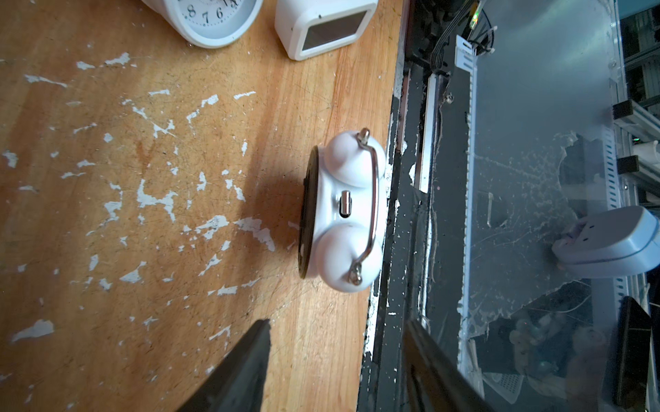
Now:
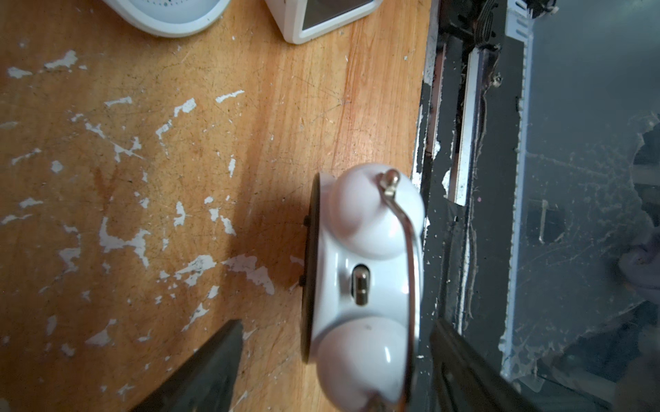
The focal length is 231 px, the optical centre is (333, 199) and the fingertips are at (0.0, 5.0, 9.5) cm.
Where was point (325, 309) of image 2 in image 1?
[322, 220]
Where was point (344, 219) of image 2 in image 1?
[335, 158]
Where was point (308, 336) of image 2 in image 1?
[309, 244]
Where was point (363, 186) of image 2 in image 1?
[347, 139]
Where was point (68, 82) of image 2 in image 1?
[122, 75]
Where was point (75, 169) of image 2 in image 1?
[122, 140]
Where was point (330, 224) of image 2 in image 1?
[326, 165]
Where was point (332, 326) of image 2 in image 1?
[326, 231]
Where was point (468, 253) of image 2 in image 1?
[430, 230]
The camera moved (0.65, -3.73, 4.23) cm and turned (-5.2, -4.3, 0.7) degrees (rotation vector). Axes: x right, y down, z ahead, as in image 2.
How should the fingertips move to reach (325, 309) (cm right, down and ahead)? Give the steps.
In image 1: (322, 220)
Lens distortion: small
Corrected for the turn = (322, 220) rotated by (5.2, 4.3, -0.7) degrees = (339, 199)
Shift in y = 199 - 309 = -110 px
Pixels from centre = 199 - 199 = 0 px
Depth = (focal length × move down - pixels from centre × move ahead) / shift = (231 × (-3.73) - 0 × 4.23) / (-110) = (-861.63 - 0) / (-110) = -861.63 / (-110) = 7.8 cm
Right of the camera ≈ -0.3 cm
Down from the camera ≈ 3.5 cm
Offset = (right, down, depth) - fingertips = (-0.3, 3.5, 7.8) - (0.0, 5.0, 9.5) = (-0.3, -1.5, -1.7) cm
If I closed now, would that point be between the fingertips? no
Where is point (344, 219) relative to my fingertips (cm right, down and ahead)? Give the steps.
In image 1: (335, 158)
Lens distortion: small
Corrected for the turn = (335, 158) rotated by (5.2, 4.3, -0.7) degrees = (352, 136)
Shift in y = 136 - 219 = -83 px
Pixels from centre = 136 - 199 = -63 px
Depth = (focal length × move down - pixels from centre × move ahead) / shift = (231 × (-3.73) - (-63) × 4.23) / (-83) = (-861.63 - (-266.49)) / (-83) = -595.14 / (-83) = 7.2 cm
Right of the camera = (x - centre x) × depth / focal length = (344 - 333) × 7.2 / 231 = 0.3 cm
Down from the camera = (y - centre y) × depth / focal length = (219 - 199) × 7.2 / 231 = 0.6 cm
Offset = (right, down, depth) - fingertips = (0.3, 0.6, 7.2) - (0.0, 5.0, 9.5) = (0.3, -4.4, -2.3) cm
If I closed now, would that point be between the fingertips? no
